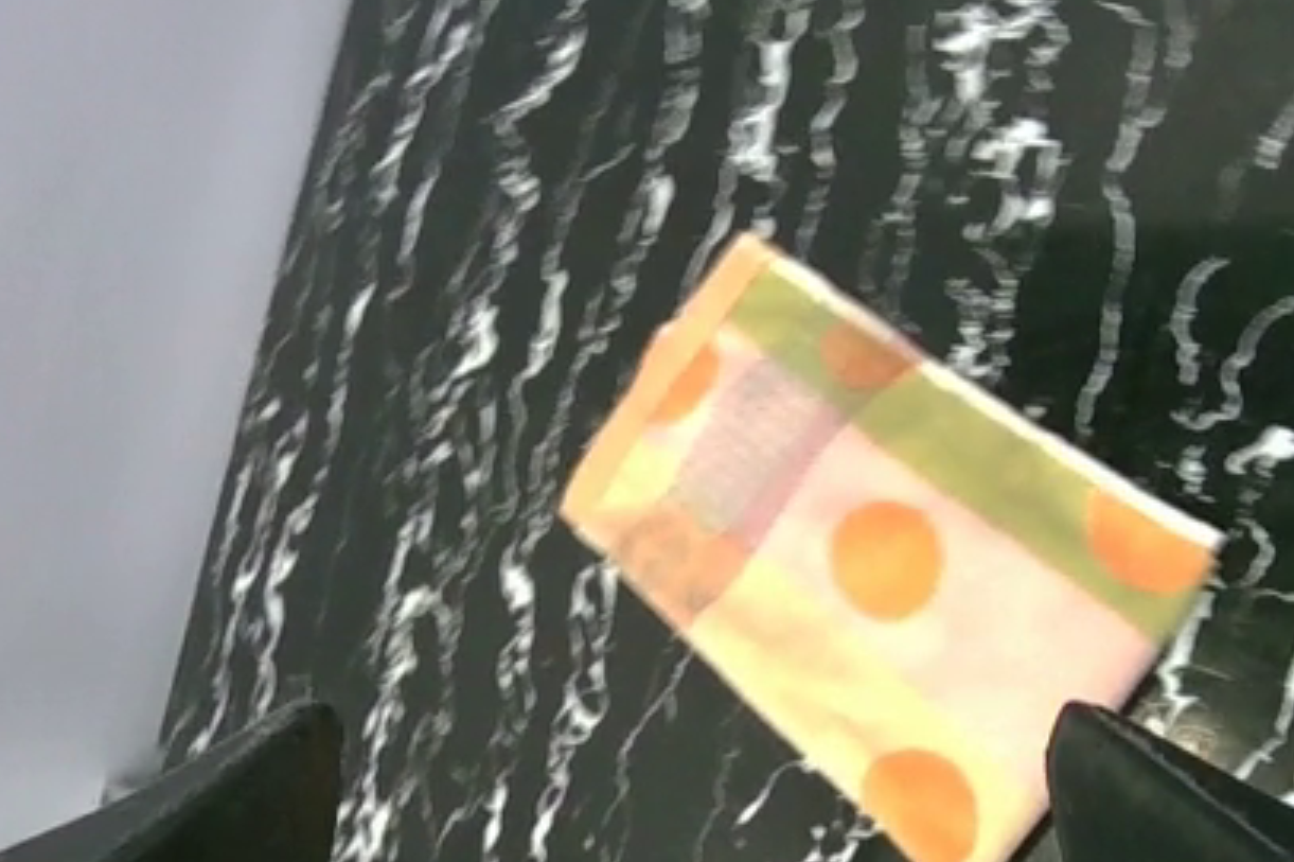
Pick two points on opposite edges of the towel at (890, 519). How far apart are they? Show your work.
Physical size ≈ 13.8 cm
Endpoints: (756, 708), (981, 391)
Size in pixels = √((981 - 756)² + (708 - 391)²) = 389 px
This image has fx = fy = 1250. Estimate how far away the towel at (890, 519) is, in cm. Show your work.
Depth = focal length · physical size / size in pixels = 1250 · 13.8 / 389 = 44.3 cm
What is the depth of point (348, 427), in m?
0.71
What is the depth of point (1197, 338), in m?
0.39
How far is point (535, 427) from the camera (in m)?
0.60
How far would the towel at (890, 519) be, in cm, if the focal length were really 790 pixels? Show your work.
Depth = focal length · physical size / size in pixels = 790 · 13.8 / 389 = 28.0 cm
